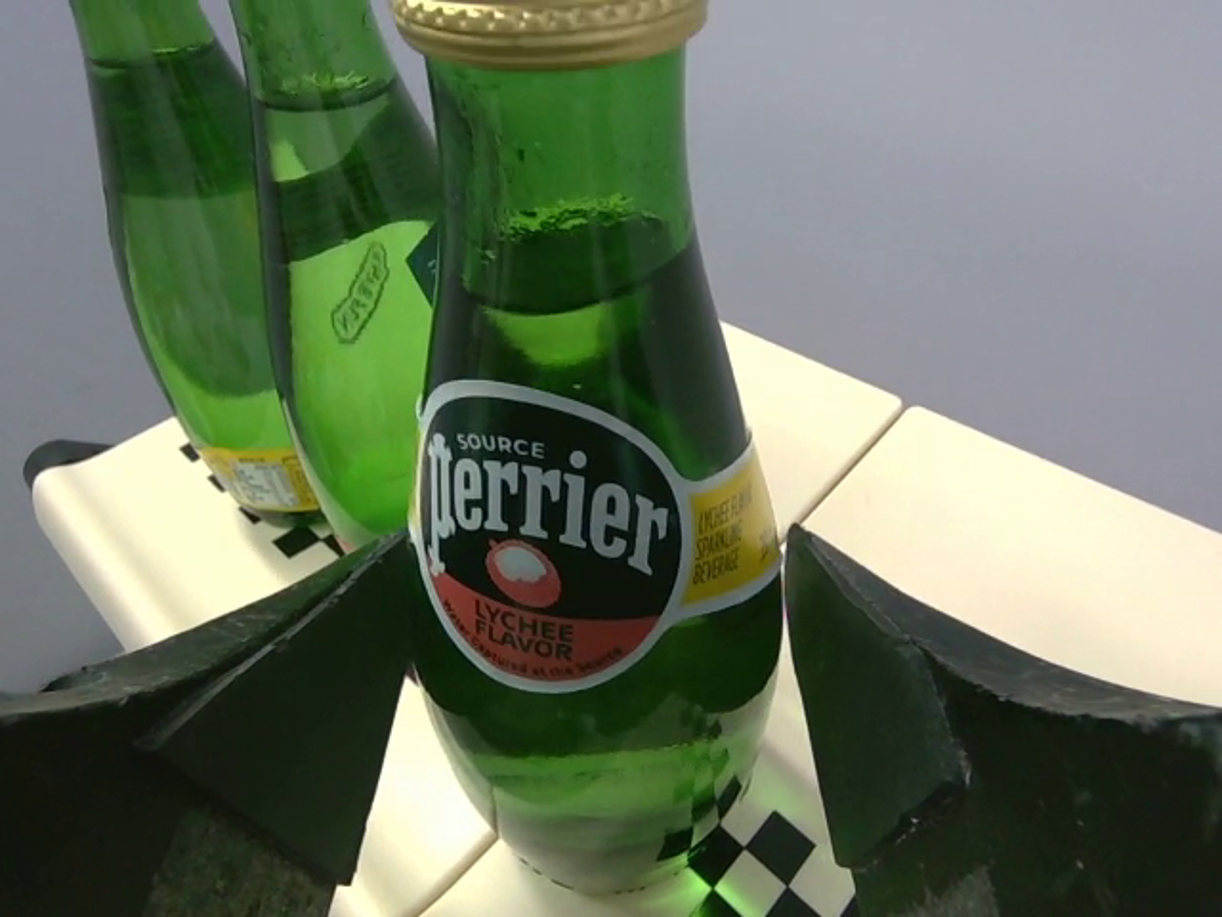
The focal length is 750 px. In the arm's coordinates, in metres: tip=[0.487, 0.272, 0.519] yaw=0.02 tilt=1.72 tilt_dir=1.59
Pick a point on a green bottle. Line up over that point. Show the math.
Green bottle: pixel (346, 153)
Where the gripper would land: (620, 735)
Gap right in the image ≈ -0.048 m
Gap up in the image ≈ 0.051 m
Image right, in the arm's axes = (cos(yaw), sin(yaw)) = (cos(0.02), sin(0.02)) = (1.000, 0.020)
Image up, in the arm's axes = (-sin(yaw), cos(yaw)) = (-0.020, 1.000)
Move = gap right × image right + gap up × image up = -0.048 × (1.000, 0.020) + 0.051 × (-0.020, 1.000) = (-0.049, 0.050) m
Goal = tip + move = (0.487, 0.272) + (-0.049, 0.050) = (0.438, 0.322) m
Length of the move = √((-0.049)² + 0.050²) = 0.070 m
Lined up already (within 0.02 m)? 0.070 ≥ 0.02, so no
